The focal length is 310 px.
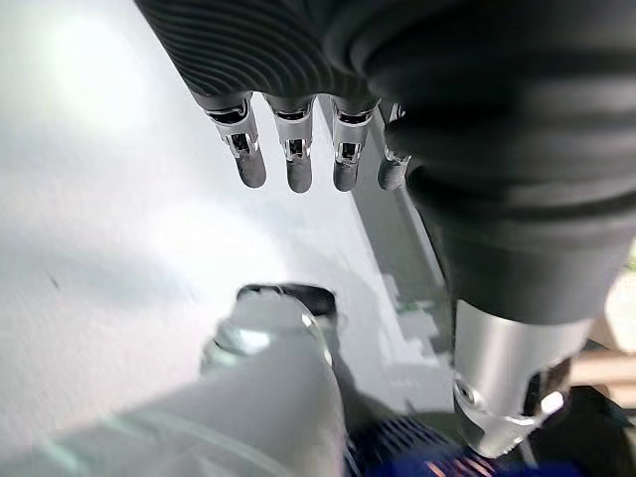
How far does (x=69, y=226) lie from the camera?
619mm

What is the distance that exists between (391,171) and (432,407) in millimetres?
655

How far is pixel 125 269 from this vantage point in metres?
0.624

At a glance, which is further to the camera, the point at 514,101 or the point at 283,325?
the point at 283,325

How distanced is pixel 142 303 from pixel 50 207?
0.264 metres

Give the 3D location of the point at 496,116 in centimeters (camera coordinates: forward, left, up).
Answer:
(4.8, -2.6, 2.2)

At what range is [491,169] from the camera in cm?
5.2

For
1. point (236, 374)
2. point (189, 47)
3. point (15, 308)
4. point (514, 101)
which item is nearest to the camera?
point (514, 101)

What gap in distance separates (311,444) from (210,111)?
12.3 cm

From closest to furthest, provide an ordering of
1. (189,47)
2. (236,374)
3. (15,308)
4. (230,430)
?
(189,47), (230,430), (236,374), (15,308)

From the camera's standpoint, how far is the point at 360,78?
6.8 centimetres

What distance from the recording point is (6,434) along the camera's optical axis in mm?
565

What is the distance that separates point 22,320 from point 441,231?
2.600ft

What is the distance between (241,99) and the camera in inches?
4.28

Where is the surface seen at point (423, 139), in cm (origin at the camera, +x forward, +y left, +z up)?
(6.1, -1.9, 2.3)

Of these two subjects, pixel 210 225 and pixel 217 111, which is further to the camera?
pixel 210 225

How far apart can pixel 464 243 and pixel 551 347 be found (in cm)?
2.9

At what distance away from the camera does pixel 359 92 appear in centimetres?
8.6

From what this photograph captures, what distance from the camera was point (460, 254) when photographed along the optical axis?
0.221 feet

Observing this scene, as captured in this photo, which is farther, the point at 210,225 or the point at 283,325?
the point at 210,225

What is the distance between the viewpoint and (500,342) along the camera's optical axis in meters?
0.071

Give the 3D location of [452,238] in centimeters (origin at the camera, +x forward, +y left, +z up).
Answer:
(6.7, -2.7, 0.4)
